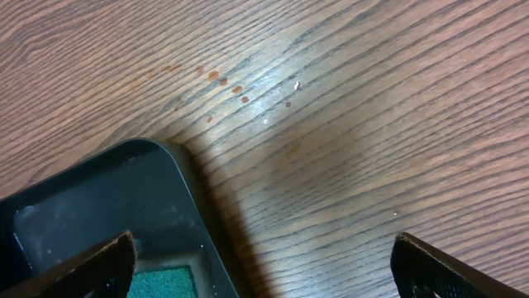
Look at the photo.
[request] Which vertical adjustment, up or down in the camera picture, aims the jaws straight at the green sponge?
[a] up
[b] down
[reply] b
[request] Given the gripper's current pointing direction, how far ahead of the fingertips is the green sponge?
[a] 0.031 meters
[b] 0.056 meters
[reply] b
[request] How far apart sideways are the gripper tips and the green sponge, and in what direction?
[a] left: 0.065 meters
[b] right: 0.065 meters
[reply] a
